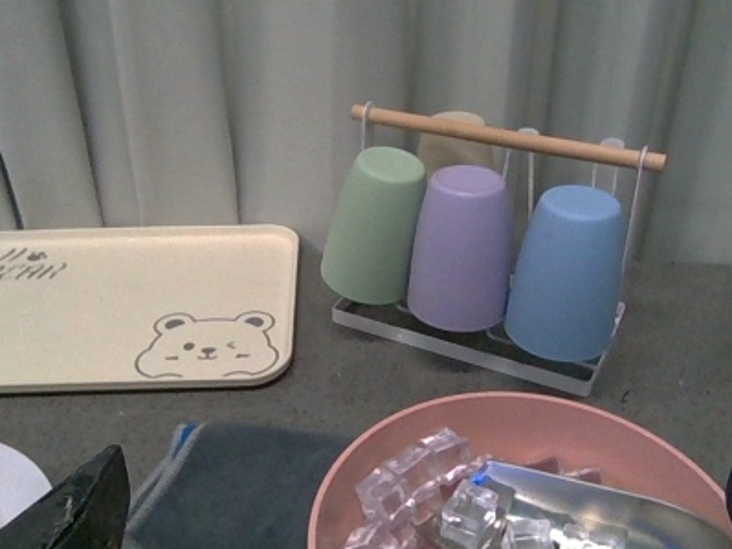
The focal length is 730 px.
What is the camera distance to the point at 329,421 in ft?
1.781

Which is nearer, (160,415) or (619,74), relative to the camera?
(160,415)

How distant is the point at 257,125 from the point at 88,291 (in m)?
0.231

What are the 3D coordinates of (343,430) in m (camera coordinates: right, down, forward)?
(-0.016, 0.115, 0.533)

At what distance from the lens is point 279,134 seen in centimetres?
73.3

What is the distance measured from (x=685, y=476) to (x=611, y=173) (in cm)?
28.0

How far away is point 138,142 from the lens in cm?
72.2

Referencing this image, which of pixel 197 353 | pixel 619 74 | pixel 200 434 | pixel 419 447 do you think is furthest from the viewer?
pixel 619 74

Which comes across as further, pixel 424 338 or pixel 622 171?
pixel 424 338

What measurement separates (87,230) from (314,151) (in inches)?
10.49

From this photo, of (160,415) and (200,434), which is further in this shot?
(160,415)

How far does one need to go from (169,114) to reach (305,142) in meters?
0.134

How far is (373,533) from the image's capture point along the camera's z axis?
1.194 feet

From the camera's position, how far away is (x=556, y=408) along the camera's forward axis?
0.401 meters

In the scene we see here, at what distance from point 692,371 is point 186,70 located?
1.711 ft

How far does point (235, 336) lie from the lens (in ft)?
2.065

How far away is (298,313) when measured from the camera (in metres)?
0.673

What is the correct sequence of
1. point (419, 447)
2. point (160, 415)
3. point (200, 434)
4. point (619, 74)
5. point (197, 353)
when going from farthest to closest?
1. point (619, 74)
2. point (197, 353)
3. point (160, 415)
4. point (200, 434)
5. point (419, 447)

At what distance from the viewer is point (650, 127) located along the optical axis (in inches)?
28.39

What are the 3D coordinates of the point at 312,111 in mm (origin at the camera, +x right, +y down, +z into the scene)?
(-51, -157, 709)

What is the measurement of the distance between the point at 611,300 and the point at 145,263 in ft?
1.509

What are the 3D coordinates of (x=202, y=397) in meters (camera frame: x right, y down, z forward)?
(-0.127, 0.096, 0.565)

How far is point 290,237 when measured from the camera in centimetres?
77.8
